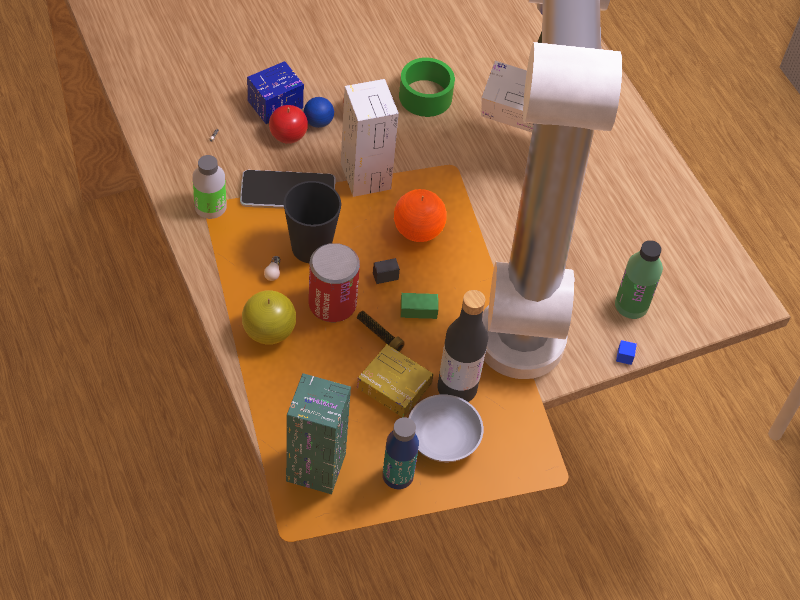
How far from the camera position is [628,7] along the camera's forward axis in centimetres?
373.0

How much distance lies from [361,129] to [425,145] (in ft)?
0.76

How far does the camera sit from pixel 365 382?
6.966ft

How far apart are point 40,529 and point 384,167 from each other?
3.458 ft

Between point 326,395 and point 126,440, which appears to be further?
point 126,440

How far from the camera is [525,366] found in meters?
2.15

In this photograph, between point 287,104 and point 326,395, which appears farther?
point 287,104

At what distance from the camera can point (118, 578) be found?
9.047 feet

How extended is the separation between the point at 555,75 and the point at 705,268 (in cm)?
62.0

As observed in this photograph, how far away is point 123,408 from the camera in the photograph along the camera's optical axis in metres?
2.97

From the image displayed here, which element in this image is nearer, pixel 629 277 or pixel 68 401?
pixel 629 277

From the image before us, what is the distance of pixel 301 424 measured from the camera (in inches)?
75.24

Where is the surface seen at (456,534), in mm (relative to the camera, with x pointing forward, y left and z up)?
(2856, -111, -461)

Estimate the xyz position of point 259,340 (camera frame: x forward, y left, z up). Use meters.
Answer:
(2.148, 0.208, -0.060)

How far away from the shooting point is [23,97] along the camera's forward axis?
342.1 centimetres

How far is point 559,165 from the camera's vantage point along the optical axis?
191.3 cm

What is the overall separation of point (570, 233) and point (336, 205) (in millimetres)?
398

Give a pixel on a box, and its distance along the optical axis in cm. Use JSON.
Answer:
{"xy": [274, 90], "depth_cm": 239.6}
